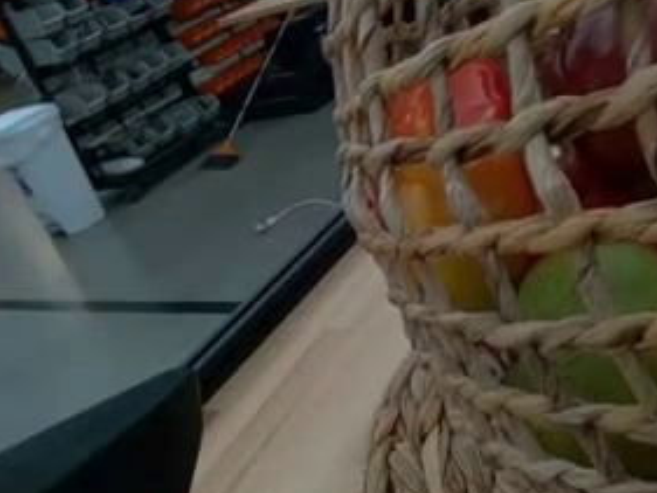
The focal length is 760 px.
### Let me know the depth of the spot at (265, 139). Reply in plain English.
That's 4.49 m.

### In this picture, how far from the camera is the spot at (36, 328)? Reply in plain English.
The camera is 3.19 m from the spot at (36, 328).

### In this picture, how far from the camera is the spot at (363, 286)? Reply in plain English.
The spot at (363, 286) sits about 0.51 m away.

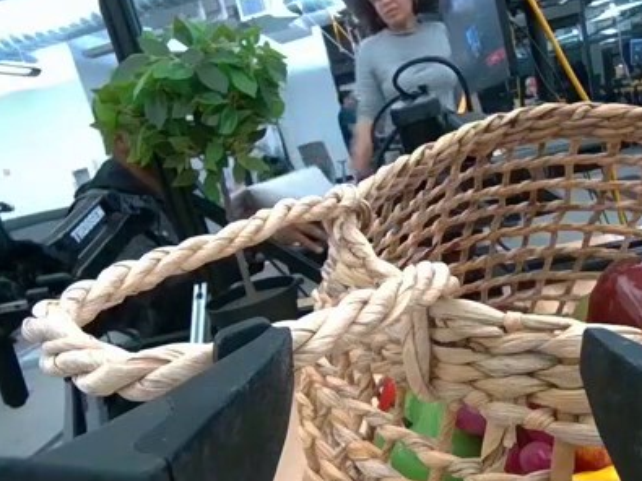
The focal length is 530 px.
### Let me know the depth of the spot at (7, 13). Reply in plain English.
That's 4.19 m.

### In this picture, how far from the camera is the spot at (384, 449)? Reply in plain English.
The camera is 0.20 m from the spot at (384, 449).

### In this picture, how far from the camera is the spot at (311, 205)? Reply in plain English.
The spot at (311, 205) sits about 0.23 m away.

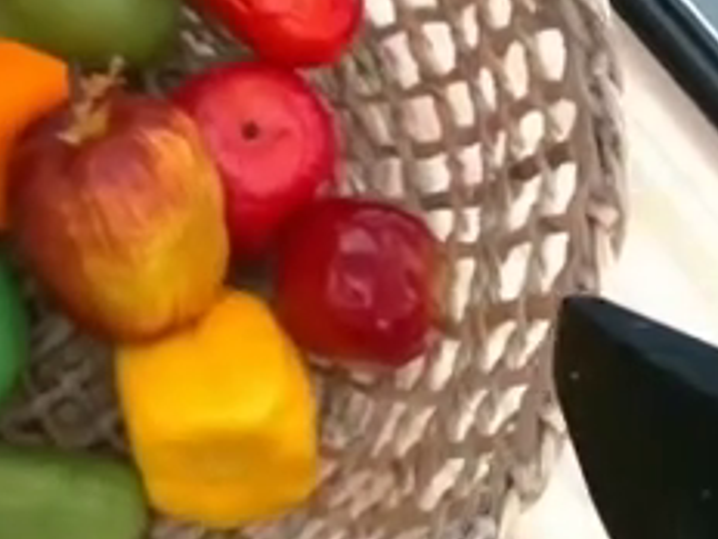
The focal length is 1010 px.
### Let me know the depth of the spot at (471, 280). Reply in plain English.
That's 0.37 m.

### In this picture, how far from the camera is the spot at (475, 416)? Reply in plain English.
The camera is 0.32 m from the spot at (475, 416).

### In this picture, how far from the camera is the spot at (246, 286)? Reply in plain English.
The spot at (246, 286) sits about 0.39 m away.

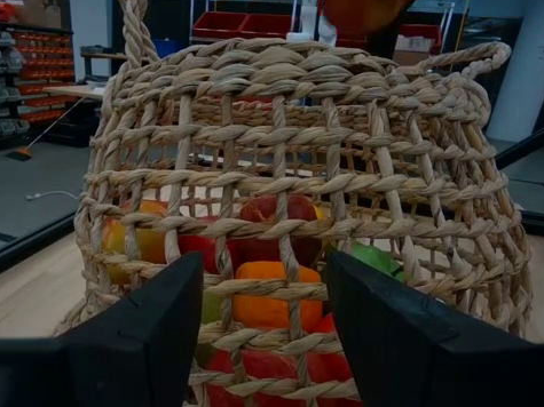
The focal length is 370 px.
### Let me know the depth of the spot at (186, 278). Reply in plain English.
That's 0.08 m.

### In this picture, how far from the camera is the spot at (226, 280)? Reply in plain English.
The camera is 0.14 m from the spot at (226, 280).

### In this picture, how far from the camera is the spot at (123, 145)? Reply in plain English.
The spot at (123, 145) sits about 0.19 m away.

